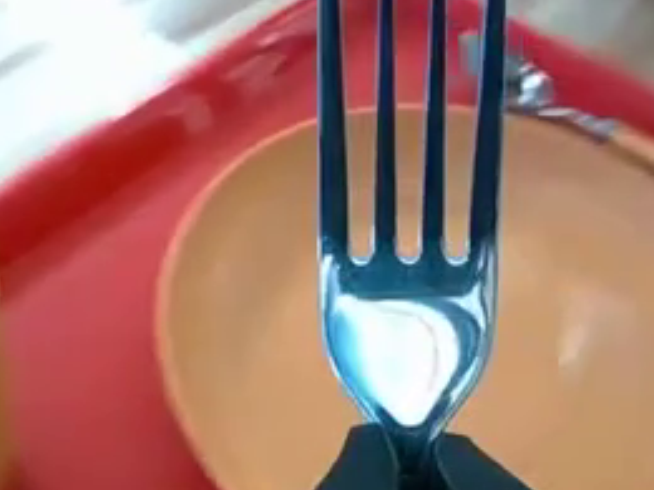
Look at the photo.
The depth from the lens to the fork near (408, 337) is 0.117 m.
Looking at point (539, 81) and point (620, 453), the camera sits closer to point (620, 453).
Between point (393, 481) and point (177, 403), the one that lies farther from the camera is point (177, 403).
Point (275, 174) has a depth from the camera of 0.363 m.
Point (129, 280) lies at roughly 0.349 m from the camera.
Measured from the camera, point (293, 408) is 0.308 m away.
